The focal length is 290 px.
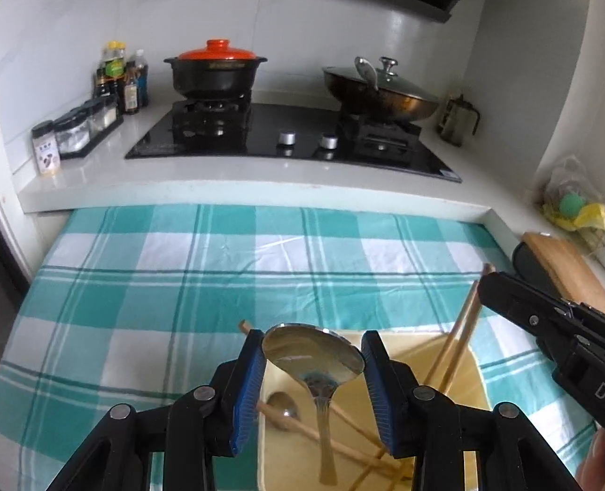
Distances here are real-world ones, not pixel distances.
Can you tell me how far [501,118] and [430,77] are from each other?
31.0cm

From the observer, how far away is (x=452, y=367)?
0.608 feet

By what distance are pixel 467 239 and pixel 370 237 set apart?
22.9 cm

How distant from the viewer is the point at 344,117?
0.757 metres

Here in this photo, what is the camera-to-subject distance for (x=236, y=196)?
1.560ft

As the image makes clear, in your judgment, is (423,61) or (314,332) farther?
(423,61)

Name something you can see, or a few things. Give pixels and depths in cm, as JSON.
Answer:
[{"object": "orange-lidded pot", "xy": [216, 71], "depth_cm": 53.1}, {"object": "lidded wok", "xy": [380, 90], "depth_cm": 54.4}, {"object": "steel spoon", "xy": [314, 358], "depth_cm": 10.5}, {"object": "cream tray", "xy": [474, 381], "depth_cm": 17.3}, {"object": "black hob", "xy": [277, 137], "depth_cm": 61.9}]

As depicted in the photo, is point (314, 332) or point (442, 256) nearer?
point (314, 332)

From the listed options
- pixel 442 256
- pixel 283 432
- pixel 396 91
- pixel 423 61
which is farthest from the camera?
pixel 423 61

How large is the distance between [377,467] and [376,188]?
1.439 feet

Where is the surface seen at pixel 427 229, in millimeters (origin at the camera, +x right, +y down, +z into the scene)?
(240, -33, 522)

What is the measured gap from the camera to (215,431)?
64mm

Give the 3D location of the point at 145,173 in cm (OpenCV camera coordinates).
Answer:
(-27.7, -13.0, 45.0)

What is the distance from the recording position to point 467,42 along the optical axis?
0.761m

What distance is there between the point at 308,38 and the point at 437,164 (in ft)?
1.894

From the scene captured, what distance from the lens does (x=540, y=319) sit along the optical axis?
92 mm

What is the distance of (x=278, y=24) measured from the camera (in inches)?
28.59

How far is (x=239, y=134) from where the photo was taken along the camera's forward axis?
2.010 ft
